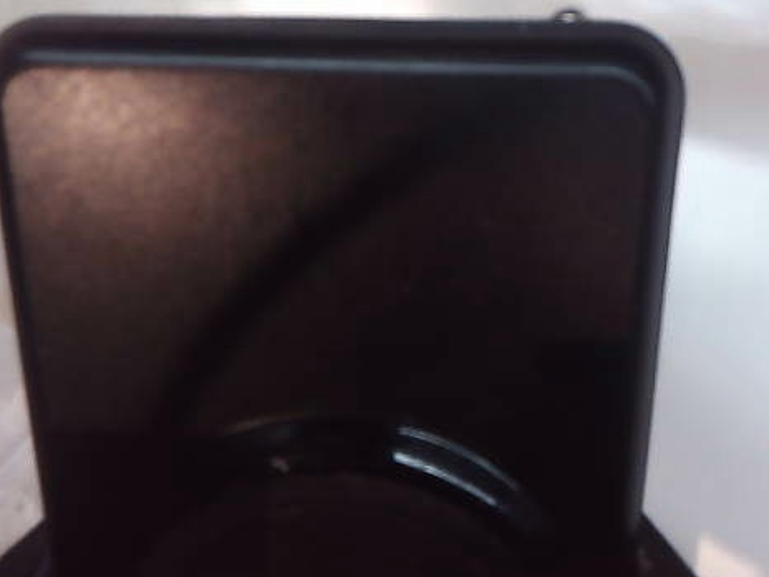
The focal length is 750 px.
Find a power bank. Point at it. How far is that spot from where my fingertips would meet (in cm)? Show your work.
Where the fingertips would meet: at (348, 516), depth ≈ 9.6 cm
Power bank: at (325, 257), depth ≈ 8.0 cm
Forward = object depth - fingertip depth = 8.0 - 9.6 = -1.6 cm
Right of the fingertips ≈ -0.1 cm
Down from the fingertips ≈ -3.3 cm
Distance = sqrt(forward^2 + right^2 + down^2) = sqrt((-1.6)^2 + (-0.1)^2 + (-3.3)^2) = 3.7 cm
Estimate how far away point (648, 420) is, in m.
0.09
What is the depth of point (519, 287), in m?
0.08
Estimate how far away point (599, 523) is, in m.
0.09
